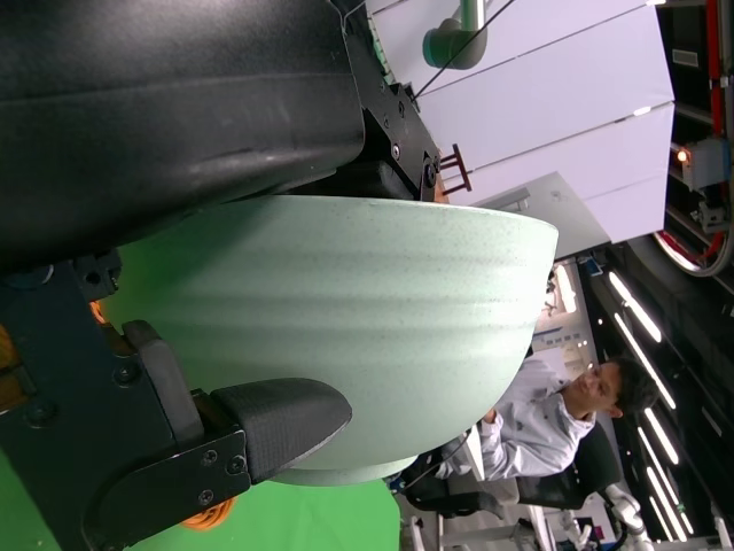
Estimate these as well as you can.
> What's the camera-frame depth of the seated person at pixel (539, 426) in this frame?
144 cm.
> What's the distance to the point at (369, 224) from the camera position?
10 cm.
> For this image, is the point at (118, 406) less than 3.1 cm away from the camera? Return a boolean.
False
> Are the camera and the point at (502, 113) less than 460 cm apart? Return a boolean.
True
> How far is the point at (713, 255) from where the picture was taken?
411 cm.
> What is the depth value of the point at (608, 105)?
183 cm.
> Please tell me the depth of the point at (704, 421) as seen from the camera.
470 cm.
